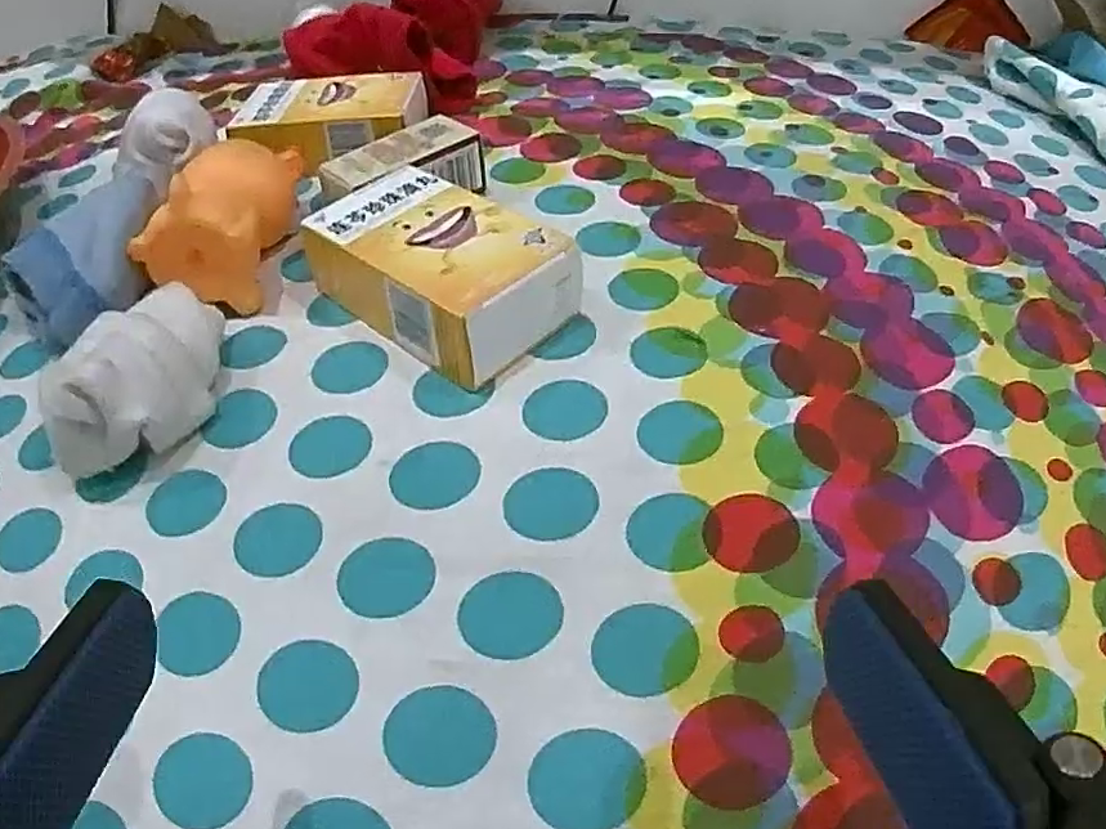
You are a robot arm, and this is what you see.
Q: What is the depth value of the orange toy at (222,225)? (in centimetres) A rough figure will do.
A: Maybe 26 cm.
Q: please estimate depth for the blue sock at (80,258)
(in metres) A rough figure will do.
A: 0.26 m.
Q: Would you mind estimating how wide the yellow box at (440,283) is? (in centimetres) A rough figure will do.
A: I'd estimate 6 cm.
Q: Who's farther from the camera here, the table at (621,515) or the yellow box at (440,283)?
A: It's the yellow box.
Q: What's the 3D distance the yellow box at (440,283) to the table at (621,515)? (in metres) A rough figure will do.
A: They're about 0.09 m apart.
